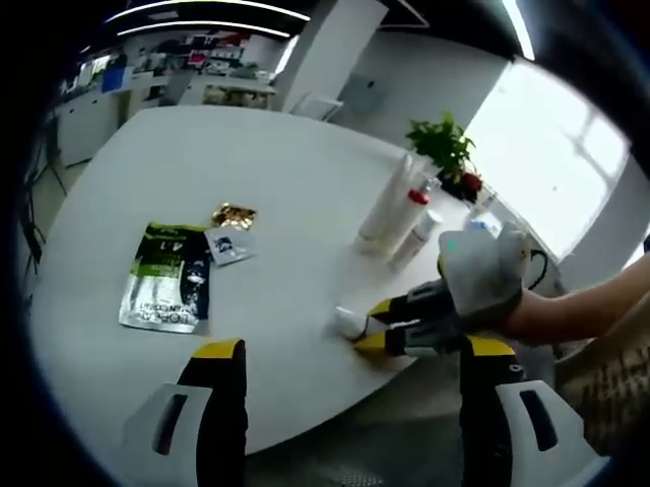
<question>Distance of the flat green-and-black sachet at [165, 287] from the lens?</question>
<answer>17.2 cm</answer>
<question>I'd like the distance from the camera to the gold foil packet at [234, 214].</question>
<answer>30.2 cm</answer>
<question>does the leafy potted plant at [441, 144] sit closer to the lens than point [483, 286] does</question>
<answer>Nope</answer>
